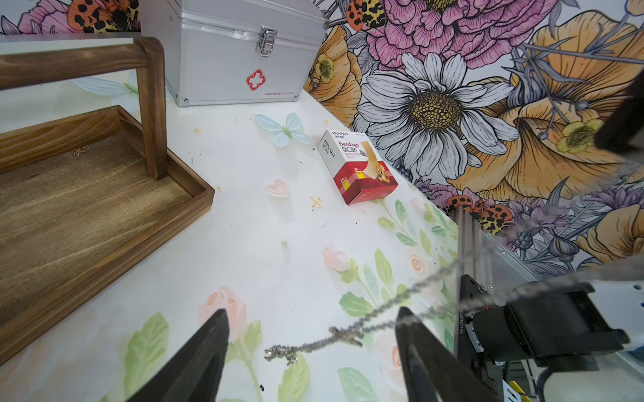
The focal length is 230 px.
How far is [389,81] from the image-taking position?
53.7 cm

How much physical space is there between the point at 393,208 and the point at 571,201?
385 mm

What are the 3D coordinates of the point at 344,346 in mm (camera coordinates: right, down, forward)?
(35, 167, 264)

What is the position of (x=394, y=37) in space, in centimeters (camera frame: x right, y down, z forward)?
(17.3, -32.1, 49.1)

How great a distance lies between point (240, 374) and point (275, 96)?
0.429m

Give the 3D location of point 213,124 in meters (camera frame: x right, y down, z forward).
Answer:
(-0.166, -0.107, 0.368)

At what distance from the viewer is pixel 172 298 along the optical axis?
0.715 feet

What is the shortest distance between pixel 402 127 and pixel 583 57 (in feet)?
1.003

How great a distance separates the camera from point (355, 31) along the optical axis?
52.4 cm

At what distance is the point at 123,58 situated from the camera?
0.531ft

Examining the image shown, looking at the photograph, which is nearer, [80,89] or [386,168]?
[80,89]

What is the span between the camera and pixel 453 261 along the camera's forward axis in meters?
0.449

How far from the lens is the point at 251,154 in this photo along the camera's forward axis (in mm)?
368

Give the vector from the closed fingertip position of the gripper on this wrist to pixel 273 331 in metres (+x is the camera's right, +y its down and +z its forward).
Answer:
(-0.044, 0.086, 0.145)

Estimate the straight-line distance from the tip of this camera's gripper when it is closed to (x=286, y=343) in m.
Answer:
0.177

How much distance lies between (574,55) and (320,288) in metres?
0.555

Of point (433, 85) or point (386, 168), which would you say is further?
point (433, 85)

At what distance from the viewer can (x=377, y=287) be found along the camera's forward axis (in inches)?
13.03

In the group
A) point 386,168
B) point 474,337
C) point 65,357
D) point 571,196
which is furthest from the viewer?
point 571,196

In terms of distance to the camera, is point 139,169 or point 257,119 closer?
point 139,169

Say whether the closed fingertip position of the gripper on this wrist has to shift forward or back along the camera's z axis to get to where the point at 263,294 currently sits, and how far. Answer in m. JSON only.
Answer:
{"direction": "forward", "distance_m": 0.161}

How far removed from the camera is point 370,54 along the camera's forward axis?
1.734ft

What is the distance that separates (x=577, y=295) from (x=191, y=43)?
1.834ft

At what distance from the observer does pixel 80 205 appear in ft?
0.736

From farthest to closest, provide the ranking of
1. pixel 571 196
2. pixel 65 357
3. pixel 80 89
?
pixel 571 196 > pixel 80 89 > pixel 65 357

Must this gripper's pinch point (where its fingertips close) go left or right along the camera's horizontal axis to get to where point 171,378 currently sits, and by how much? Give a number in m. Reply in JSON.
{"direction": "left", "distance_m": 0.038}
